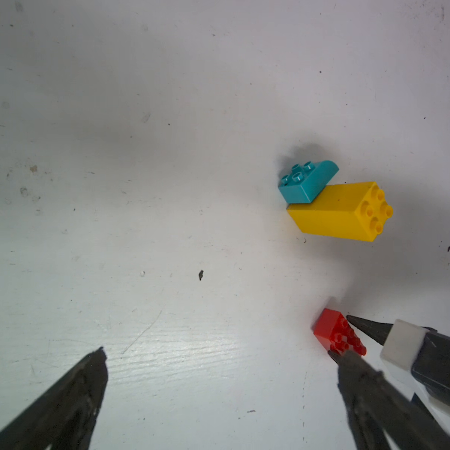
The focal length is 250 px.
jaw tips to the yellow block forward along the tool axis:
11.0 centimetres
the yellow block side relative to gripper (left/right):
Right
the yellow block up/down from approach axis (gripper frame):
0.9 centimetres up
